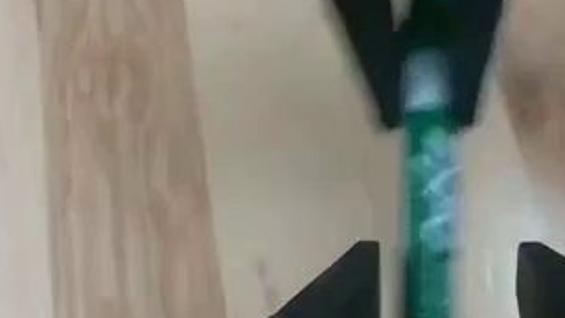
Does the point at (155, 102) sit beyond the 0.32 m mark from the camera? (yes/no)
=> No.
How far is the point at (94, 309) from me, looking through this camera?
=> That's 17.0 cm.
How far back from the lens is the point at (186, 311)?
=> The point at (186, 311) sits about 16.4 cm away.
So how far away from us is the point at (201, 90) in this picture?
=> Approximately 18.3 cm.
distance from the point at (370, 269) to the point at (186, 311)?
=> They're about 8.5 cm apart.
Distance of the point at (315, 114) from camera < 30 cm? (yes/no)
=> Yes.
